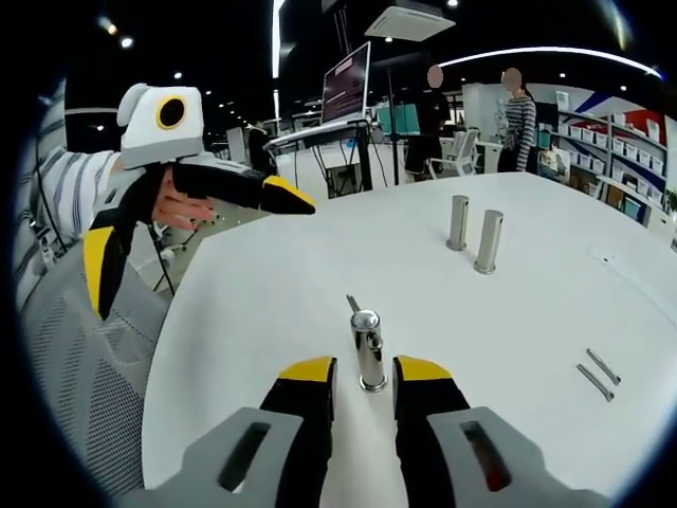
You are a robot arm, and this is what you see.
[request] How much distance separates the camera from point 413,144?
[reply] Looks like 1.891 meters.
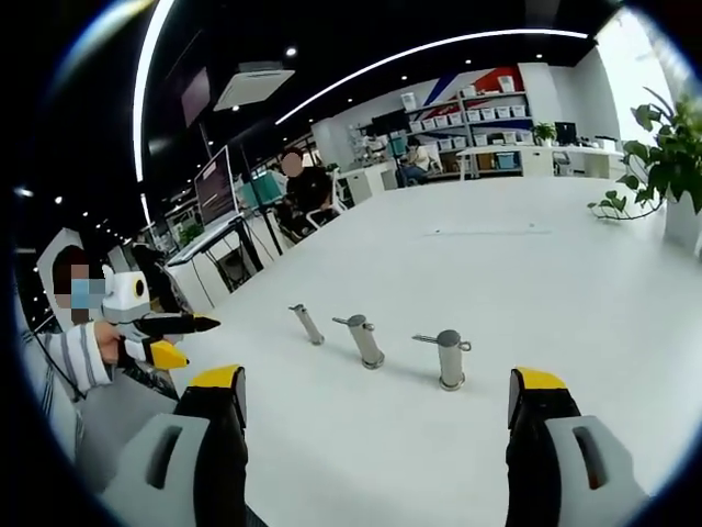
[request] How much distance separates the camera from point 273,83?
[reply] Looks like 2.270 meters.
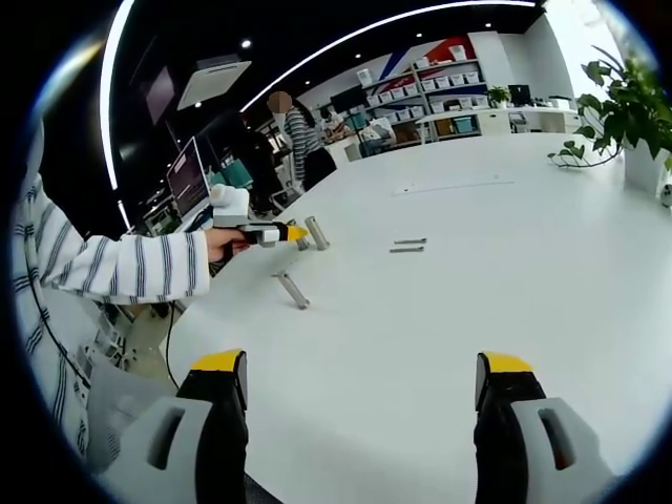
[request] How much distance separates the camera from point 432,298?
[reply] Looks like 0.233 meters.
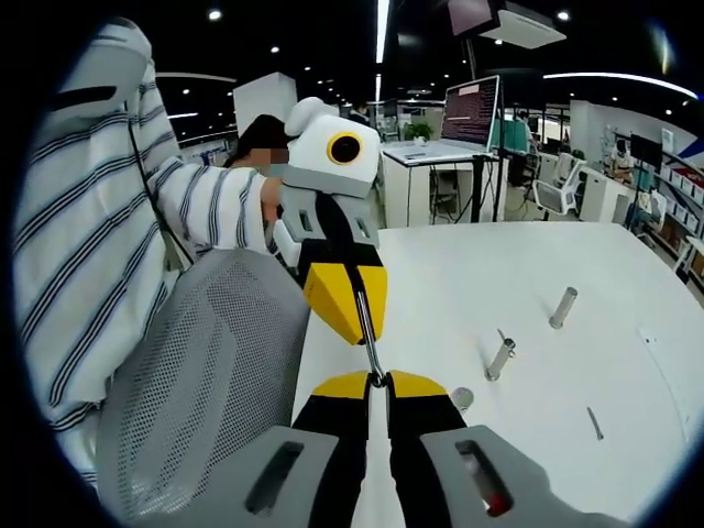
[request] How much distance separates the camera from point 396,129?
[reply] Looks like 4.020 meters.
